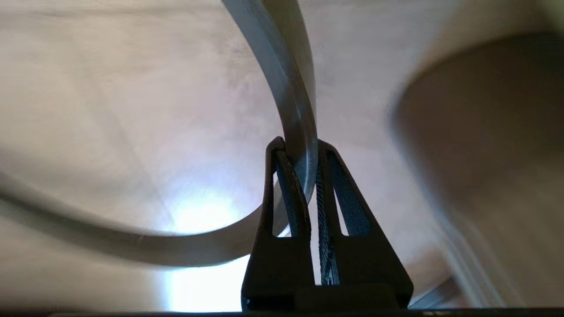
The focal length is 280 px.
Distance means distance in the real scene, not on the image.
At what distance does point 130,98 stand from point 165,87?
0.074ft

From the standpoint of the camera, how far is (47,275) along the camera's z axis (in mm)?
316

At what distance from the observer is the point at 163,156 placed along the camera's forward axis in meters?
0.212

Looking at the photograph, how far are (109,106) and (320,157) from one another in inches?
5.25

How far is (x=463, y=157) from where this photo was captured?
0.477 ft

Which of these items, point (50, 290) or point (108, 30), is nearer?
point (108, 30)

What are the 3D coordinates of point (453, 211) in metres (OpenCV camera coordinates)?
(0.085, 0.026, 0.141)

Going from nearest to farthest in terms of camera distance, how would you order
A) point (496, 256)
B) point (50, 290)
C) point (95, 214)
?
point (496, 256)
point (95, 214)
point (50, 290)

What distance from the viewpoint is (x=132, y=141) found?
195 mm

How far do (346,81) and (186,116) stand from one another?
0.360ft

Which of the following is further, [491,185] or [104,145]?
[104,145]

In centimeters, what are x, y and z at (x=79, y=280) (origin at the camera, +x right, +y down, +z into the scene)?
(-24.6, 14.7, 34.2)

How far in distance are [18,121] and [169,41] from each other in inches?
4.19

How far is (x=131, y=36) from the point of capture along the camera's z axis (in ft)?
0.464

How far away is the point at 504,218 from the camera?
0.406ft

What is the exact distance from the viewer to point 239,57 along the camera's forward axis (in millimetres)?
163

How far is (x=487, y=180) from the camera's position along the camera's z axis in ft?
0.439

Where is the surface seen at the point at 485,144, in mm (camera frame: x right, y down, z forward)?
(102, -8, 142)

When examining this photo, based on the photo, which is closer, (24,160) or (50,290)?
(24,160)

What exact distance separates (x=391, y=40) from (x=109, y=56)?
6.32 inches

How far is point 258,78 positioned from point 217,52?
31mm

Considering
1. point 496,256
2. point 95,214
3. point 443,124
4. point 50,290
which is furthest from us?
point 50,290

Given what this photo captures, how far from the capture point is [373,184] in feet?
1.024
